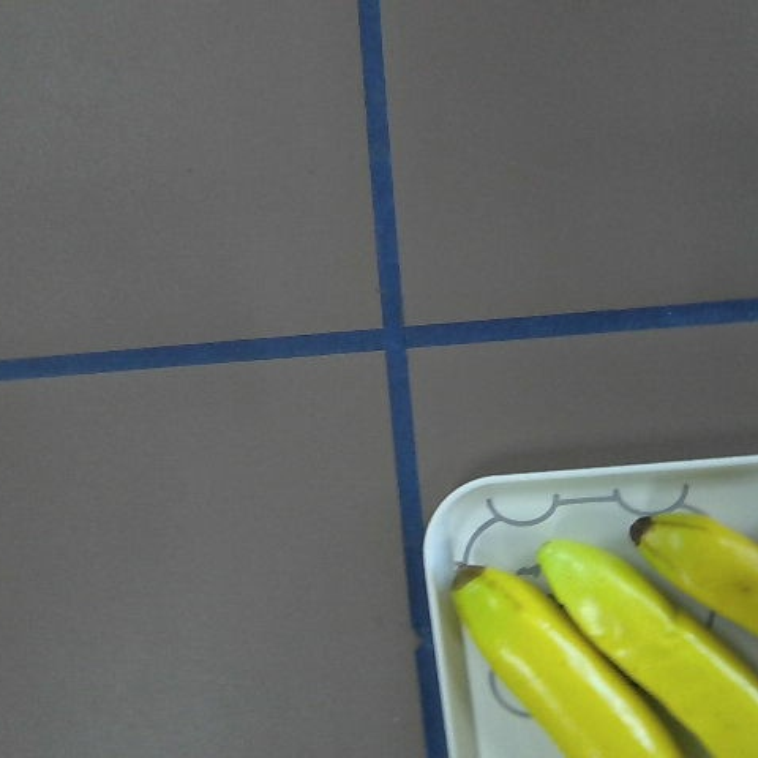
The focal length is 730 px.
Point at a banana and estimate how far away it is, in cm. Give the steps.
Pixel: (678, 662)
Endpoints: (642, 688), (701, 625)
Apparent span = √((701 - 642)² + (688 - 625)²) = 86 px
Actual span ≈ 3.4 cm
Distance = focal length · actual span / apparent span = 730 · 3.4 / 86 = 28.9 cm
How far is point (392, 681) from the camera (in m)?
0.33
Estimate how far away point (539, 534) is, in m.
0.32
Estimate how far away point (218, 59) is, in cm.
33.9
